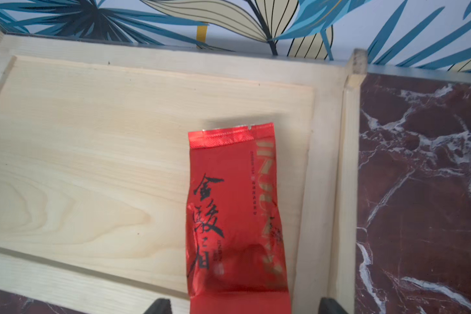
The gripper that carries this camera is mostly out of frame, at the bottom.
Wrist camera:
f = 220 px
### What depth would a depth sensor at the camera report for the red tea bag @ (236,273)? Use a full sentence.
Measured from the camera, the red tea bag is 11.3 centimetres away.

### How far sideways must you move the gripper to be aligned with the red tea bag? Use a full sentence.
The lateral offset of the red tea bag from the gripper fingertips is 0.4 centimetres left.

